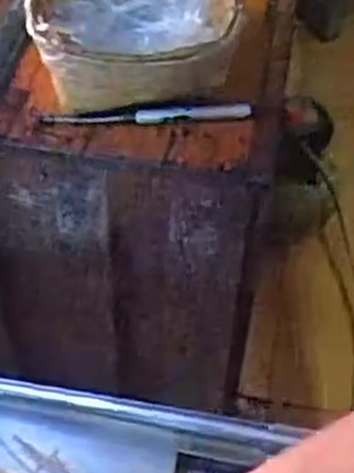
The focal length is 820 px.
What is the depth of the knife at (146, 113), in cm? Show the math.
Opposite edges: (40, 121), (253, 109)
True size across the line of sight ≈ 23.2 cm
Size in the image = √((253 - 40)² + (121 - 109)²) = 213 px
Distance = focal length · true size / size in the image = 820 · 23.2 / 213 = 89.3 cm
